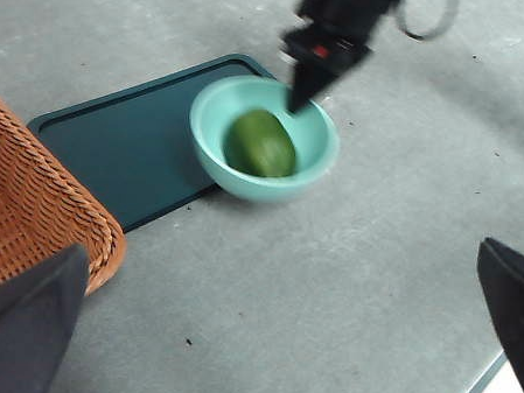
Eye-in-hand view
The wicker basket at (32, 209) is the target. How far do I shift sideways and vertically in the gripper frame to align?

The sideways and vertical offset from the gripper's axis to the wicker basket at (32, 209) is 20.1 cm left and 13.5 cm down.

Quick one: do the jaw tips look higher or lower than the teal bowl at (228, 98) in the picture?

The jaw tips are lower in the picture.

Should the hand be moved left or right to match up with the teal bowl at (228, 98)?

From the hand's current position, the teal bowl is to the left.

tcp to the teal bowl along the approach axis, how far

The remaining forward travel before the fingers are even with the teal bowl is 37.9 cm.

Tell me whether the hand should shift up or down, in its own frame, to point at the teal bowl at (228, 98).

To aim directly at the teal bowl at (228, 98), the end effector must shift, in its own frame, down.

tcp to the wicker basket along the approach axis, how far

Measured along the approach axis, the fingertips are short of the wicker basket by 26.6 cm.

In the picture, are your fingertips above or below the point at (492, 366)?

In the picture, the fingertips are above the point at (492, 366).

